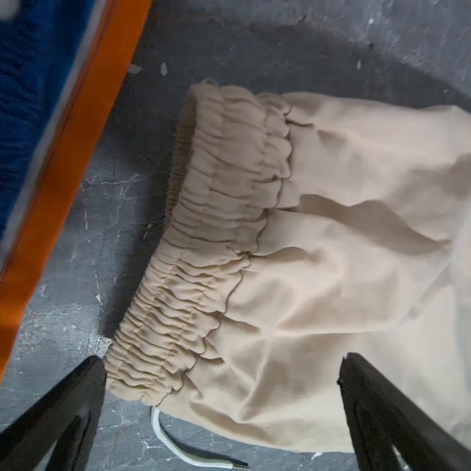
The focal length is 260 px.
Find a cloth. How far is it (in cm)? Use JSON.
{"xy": [369, 229], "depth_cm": 14.8}
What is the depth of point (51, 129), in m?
0.09
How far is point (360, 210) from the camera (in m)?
0.15
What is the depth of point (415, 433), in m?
0.06
